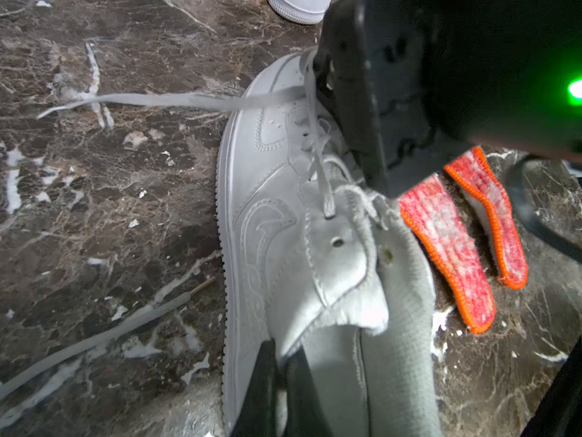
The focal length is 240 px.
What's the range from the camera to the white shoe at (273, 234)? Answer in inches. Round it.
5in.

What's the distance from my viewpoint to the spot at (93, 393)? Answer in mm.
126mm.

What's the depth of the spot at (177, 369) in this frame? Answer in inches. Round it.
6in.

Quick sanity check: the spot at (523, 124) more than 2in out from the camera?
Yes.

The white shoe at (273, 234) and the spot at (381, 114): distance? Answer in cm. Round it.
6cm.

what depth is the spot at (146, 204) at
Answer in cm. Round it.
16cm.

